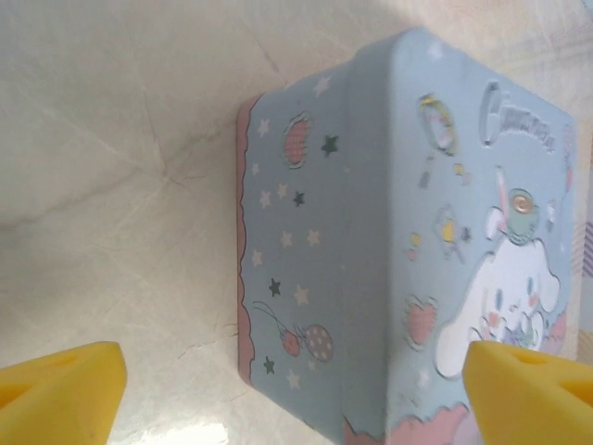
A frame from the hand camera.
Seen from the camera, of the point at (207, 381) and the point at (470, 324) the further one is the point at (207, 381).
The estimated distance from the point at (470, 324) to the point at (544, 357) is 43mm.
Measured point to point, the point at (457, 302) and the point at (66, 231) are 123mm apart.
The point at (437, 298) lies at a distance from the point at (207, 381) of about 94mm.
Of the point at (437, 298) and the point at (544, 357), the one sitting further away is the point at (437, 298).
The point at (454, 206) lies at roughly 110mm from the camera.
